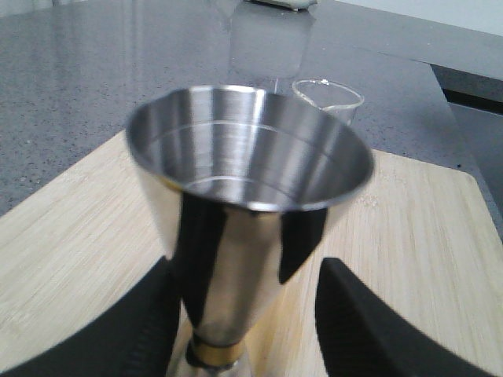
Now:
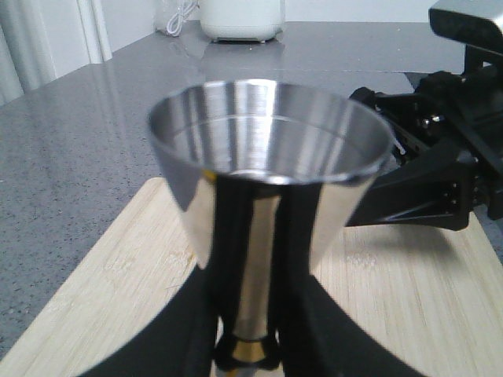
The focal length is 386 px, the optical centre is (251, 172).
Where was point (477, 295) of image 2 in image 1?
[469, 246]
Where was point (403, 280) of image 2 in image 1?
[401, 221]
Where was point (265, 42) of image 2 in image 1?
[297, 10]
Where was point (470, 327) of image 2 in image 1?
[457, 269]
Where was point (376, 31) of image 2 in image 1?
[409, 24]
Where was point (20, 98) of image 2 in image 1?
[49, 9]
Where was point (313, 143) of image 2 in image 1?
moved
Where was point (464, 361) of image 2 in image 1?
[448, 292]
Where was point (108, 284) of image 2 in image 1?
[121, 170]
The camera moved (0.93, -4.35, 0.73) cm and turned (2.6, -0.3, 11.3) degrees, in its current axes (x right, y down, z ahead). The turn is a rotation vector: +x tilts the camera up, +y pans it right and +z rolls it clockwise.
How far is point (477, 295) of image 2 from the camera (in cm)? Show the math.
In image 1: (469, 246)
Lens distortion: small
With the camera's turn undone = (469, 246) rotated by (-2.6, 0.3, -11.3) degrees = (485, 219)
Parallax in y = 219 - 295 = -76 px
Pixels from centre = 219 - 172 = 47 px
Depth = (focal length * move down - pixels from centre * move ahead) / parallax = (386 * (-4.35) - 47 * 0.73) / (-76) = (-1679.1 - 34.31) / (-76) = -1713.41 / (-76) = 22.5 cm
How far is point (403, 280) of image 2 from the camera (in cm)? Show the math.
In image 1: (401, 221)
Lens distortion: small
With the camera's turn undone = (401, 221) rotated by (-2.6, 0.3, -11.3) degrees = (413, 208)
Parallax in y = 208 - 280 = -72 px
Pixels from centre = 208 - 172 = 36 px
Depth = (focal length * move down - pixels from centre * move ahead) / parallax = (386 * (-4.35) - 36 * 0.73) / (-72) = (-1679.1 - 26.28) / (-72) = -1705.38 / (-72) = 23.7 cm
